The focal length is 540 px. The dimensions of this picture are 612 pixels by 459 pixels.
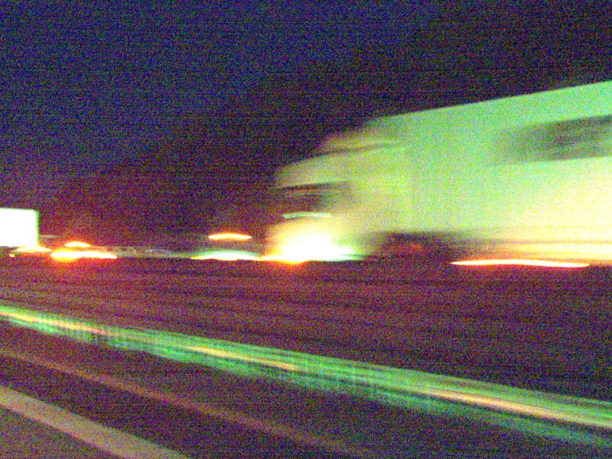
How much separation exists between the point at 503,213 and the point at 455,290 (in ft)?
24.7

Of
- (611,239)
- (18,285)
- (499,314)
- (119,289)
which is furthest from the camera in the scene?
(611,239)

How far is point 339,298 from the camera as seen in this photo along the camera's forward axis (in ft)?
14.5

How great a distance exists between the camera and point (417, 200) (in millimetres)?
11868

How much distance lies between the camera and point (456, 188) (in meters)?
11.4

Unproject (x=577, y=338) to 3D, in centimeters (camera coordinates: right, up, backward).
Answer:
(164, -64, -339)

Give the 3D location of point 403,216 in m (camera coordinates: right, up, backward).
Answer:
(2.60, 0.32, -14.81)

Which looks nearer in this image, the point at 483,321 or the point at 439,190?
the point at 483,321

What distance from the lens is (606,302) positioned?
127 inches

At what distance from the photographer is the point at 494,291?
3666 millimetres

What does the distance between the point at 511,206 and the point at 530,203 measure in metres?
0.35

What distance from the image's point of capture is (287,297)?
4763 mm

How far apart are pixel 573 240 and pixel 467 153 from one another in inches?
102

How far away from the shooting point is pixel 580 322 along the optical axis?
3316 millimetres

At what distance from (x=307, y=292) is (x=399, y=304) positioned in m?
0.87

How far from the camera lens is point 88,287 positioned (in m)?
6.63

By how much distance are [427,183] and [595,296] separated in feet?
28.3

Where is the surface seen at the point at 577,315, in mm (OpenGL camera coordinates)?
(1655, -511, -3426)

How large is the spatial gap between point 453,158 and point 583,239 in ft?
9.38

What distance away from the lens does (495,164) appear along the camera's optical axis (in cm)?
1090

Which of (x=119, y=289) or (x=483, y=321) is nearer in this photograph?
(x=483, y=321)

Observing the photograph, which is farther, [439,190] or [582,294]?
[439,190]

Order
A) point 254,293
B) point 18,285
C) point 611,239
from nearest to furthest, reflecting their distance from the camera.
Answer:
point 254,293
point 18,285
point 611,239
